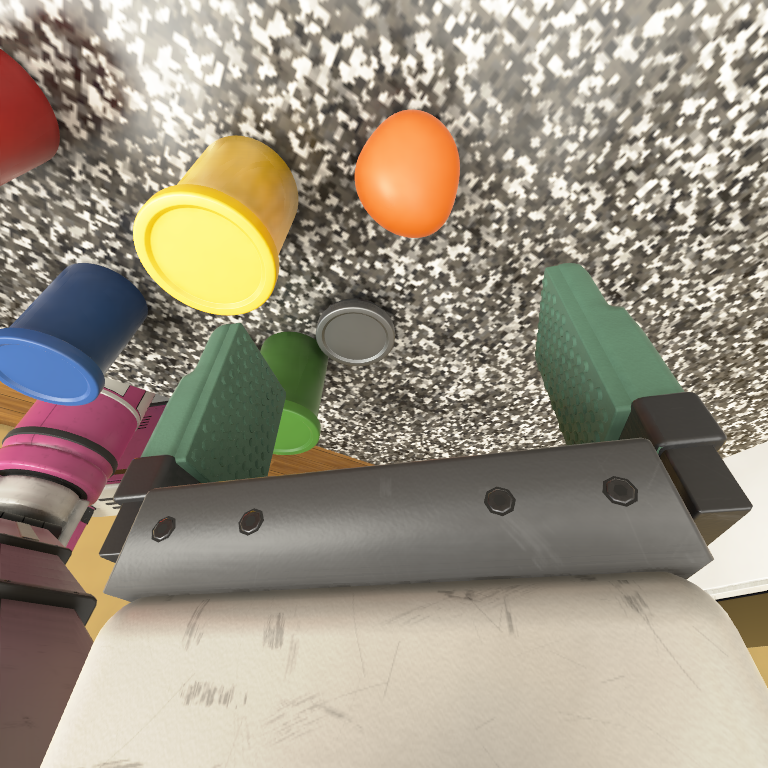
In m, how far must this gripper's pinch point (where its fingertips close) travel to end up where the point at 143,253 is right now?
0.133

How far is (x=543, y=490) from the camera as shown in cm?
6.0

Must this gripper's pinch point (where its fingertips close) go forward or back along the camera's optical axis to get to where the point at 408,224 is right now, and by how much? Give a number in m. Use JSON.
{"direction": "forward", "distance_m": 0.066}

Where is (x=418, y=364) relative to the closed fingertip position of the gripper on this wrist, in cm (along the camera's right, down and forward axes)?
(2.8, -0.3, 22.1)

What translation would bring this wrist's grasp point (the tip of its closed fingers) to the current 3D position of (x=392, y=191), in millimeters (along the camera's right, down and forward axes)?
(1, -79, 54)

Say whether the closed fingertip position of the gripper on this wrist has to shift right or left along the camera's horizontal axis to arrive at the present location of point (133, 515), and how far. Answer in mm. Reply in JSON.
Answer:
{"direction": "left", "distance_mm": 58}

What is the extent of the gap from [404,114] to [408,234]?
54mm

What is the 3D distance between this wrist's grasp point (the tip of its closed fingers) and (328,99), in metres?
0.158

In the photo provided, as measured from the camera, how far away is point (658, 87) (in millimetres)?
197

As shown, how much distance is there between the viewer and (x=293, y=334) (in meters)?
0.319

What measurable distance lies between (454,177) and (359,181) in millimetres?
49

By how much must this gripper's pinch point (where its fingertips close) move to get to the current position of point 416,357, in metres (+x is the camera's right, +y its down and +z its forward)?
(0.026, -0.009, 0.215)

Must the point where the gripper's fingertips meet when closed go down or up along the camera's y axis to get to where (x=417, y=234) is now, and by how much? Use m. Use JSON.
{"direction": "up", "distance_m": 0.066}

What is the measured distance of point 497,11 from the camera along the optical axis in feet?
0.578

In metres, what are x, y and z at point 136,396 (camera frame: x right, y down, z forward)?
(-0.668, 0.034, 1.022)

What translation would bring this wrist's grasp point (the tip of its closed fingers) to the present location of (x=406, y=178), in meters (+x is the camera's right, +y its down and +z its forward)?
(0.007, -0.084, 0.051)

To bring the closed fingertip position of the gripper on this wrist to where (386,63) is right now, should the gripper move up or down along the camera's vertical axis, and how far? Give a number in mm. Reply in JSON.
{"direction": "up", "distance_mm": 146}

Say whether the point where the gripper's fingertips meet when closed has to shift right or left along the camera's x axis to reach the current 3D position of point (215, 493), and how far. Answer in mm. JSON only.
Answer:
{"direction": "left", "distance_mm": 36}

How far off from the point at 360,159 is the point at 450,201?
5.1cm

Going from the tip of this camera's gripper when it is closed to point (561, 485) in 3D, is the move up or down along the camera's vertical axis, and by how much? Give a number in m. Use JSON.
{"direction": "down", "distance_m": 0.031}
